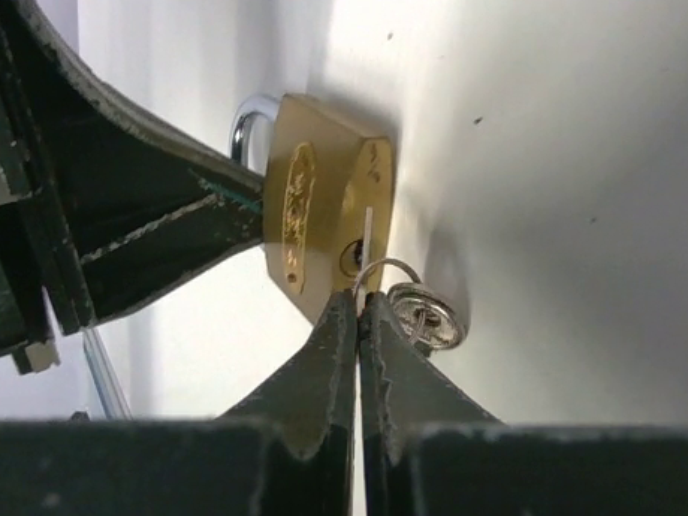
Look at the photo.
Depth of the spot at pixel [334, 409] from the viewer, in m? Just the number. 0.082
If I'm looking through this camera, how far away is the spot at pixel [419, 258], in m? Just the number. 0.173
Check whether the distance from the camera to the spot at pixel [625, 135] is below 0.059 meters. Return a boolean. False
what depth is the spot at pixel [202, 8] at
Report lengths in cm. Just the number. 29.6
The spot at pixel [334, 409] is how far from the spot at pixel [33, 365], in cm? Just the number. 11.7
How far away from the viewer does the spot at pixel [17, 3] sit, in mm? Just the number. 144
